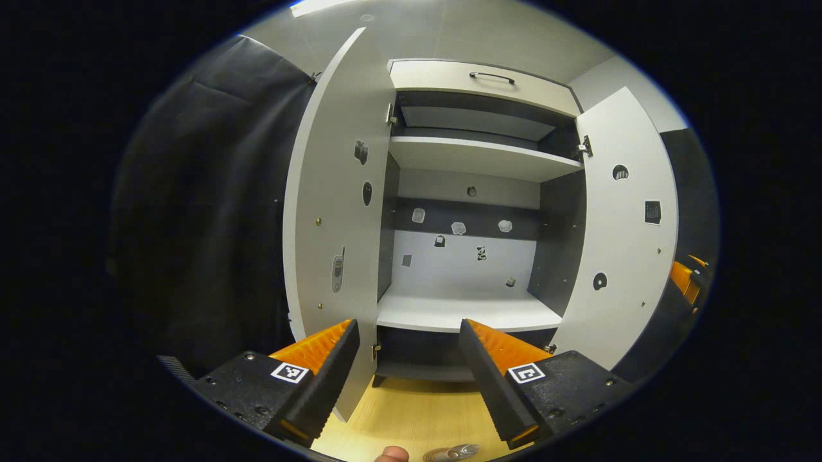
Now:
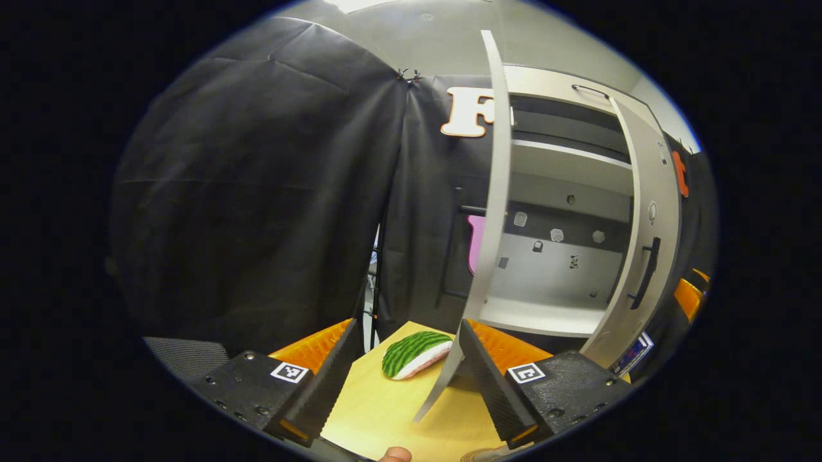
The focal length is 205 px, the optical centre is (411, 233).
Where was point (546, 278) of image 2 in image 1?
[454, 272]
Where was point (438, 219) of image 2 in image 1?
hidden
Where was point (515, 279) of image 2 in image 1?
[421, 276]
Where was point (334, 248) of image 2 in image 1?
[242, 259]
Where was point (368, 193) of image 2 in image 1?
[269, 201]
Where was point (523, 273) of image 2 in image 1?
[428, 269]
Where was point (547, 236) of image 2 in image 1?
[448, 230]
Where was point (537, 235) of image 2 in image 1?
[438, 230]
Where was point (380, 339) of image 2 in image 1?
hidden
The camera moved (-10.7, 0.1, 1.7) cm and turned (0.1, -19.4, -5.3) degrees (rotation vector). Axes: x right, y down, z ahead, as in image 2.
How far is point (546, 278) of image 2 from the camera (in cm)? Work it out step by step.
In image 1: (454, 272)
Lens distortion: too large to triangulate
Depth by eye ≈ 54.9 cm
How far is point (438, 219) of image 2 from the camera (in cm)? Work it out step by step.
In image 1: hidden, so can't triangulate
Depth by eye ≈ 81.0 cm
